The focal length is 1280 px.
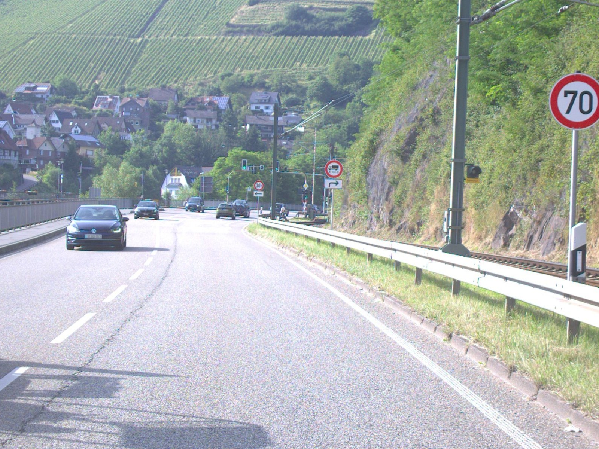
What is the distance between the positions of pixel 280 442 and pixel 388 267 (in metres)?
16.5

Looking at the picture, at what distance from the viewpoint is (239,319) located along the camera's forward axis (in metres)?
16.8

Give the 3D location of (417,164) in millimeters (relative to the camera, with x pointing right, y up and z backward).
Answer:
(6266, 3196, -68215)

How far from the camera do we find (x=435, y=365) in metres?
12.1

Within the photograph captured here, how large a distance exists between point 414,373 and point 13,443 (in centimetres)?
443

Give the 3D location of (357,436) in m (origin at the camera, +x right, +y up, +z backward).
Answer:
(0.38, -1.38, -8.41)

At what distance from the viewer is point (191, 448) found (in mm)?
8017

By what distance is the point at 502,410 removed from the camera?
31.1 ft

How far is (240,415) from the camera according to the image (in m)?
9.22

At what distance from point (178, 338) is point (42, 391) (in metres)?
4.16

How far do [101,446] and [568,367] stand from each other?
393 cm

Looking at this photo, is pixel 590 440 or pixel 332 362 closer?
pixel 590 440

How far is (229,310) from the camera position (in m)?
18.1

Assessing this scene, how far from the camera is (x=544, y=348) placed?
10916 mm

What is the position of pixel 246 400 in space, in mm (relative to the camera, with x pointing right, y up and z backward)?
(-412, -1357, -9951)

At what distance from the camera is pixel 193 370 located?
458 inches

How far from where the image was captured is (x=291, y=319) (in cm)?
1700

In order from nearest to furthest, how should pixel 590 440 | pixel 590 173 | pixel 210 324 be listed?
1. pixel 590 440
2. pixel 210 324
3. pixel 590 173

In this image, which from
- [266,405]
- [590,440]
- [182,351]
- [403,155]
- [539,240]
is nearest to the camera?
[590,440]

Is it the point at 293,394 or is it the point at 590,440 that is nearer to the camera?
the point at 590,440

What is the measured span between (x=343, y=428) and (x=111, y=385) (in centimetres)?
278

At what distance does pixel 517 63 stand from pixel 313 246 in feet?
72.4

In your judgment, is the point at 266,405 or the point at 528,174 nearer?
the point at 266,405
